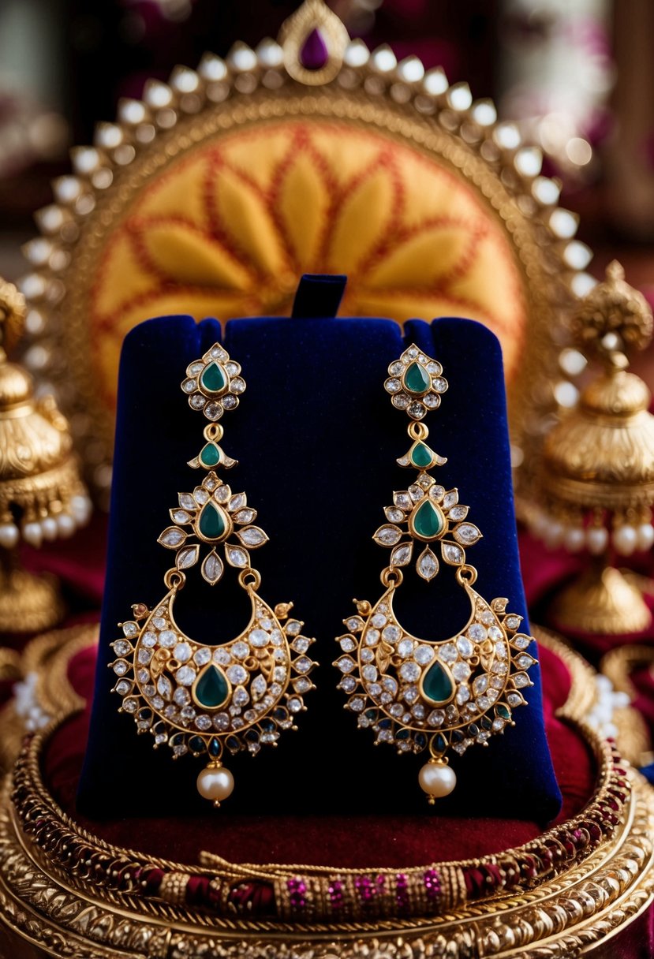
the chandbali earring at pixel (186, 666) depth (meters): 0.289
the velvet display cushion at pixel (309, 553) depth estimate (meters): 0.296
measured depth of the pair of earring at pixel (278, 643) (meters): 0.290
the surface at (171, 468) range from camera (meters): 0.299
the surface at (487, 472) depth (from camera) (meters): 0.301
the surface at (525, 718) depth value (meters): 0.295
